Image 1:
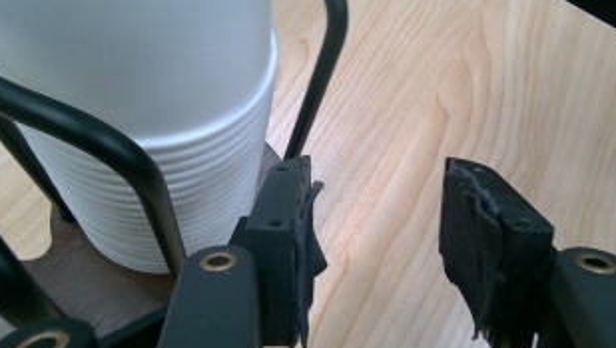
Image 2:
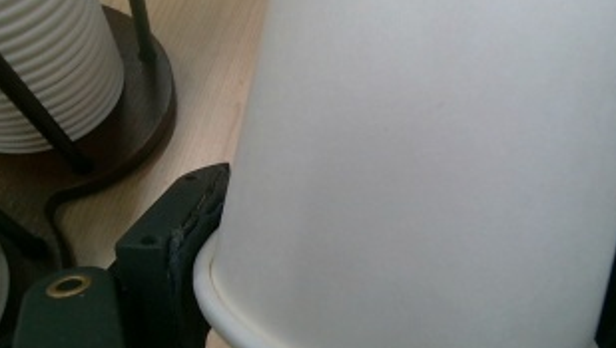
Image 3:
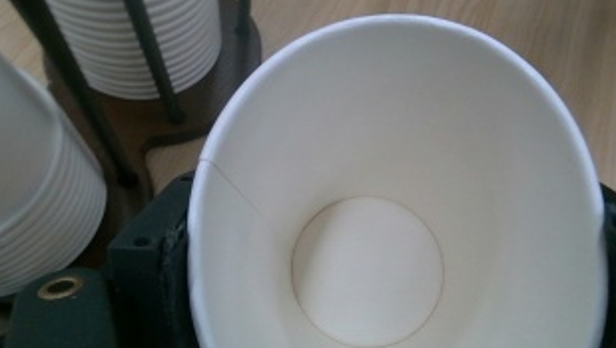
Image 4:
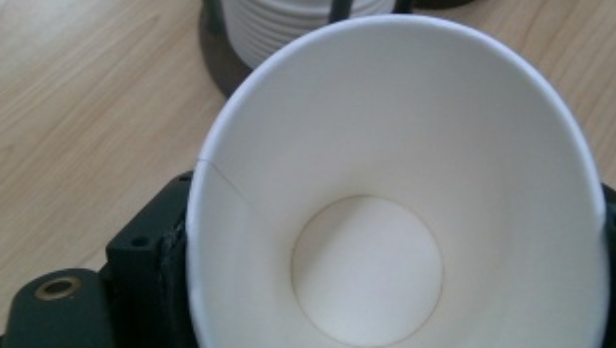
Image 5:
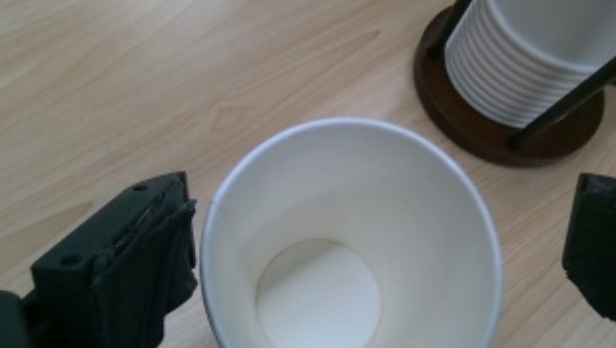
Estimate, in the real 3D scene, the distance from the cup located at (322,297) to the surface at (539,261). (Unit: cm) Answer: roughly 10.7 centimetres
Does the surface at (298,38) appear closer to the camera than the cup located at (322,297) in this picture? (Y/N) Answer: N
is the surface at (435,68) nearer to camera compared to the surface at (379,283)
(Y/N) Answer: N
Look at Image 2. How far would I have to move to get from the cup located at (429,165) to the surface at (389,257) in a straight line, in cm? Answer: roughly 1.2 centimetres
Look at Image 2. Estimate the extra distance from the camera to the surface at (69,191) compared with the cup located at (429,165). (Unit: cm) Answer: roughly 13.8 centimetres
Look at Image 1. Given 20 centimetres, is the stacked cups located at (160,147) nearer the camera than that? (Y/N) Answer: Y
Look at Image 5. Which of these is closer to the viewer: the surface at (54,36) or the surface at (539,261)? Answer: the surface at (539,261)
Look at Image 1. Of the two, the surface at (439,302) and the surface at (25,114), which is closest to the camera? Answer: the surface at (25,114)
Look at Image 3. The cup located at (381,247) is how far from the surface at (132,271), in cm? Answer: roughly 8.1 centimetres
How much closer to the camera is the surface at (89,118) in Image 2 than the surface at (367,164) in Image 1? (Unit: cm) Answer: 5.9 centimetres
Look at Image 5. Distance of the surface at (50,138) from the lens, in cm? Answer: roughly 20.8 centimetres
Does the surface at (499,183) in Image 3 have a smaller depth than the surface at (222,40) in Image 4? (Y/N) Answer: Y
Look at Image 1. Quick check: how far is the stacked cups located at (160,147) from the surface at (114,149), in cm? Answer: roughly 2.2 centimetres
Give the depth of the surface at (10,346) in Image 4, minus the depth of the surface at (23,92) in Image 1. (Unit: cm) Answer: -2.9 centimetres
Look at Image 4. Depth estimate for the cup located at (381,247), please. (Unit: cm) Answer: roughly 13.0 centimetres
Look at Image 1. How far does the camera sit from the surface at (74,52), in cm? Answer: roughly 8.8 centimetres
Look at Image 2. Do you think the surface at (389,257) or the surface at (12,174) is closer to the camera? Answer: the surface at (389,257)
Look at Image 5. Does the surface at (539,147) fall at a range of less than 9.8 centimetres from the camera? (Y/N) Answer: N
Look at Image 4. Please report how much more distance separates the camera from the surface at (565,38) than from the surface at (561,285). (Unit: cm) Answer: roughly 15.9 centimetres
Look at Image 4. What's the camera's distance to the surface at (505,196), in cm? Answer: roughly 8.9 centimetres
